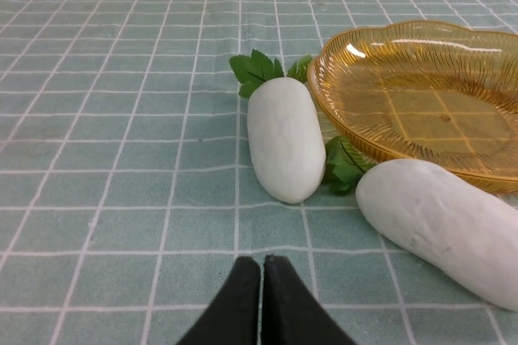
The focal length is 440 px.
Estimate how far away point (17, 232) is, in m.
0.278
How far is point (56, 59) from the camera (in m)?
0.457
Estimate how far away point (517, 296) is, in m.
0.224
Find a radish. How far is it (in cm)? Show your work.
Pixel: (444, 220)
Edge pixels: (444, 272), (492, 195)
Size in the image = sqrt((492 - 444)^2 + (272 - 195)^2) = 91 px
True size ≈ 5.0 cm
Distance from the camera = focal length * true size / size in the image = 440 * 5.0 / 91 = 24.2 cm
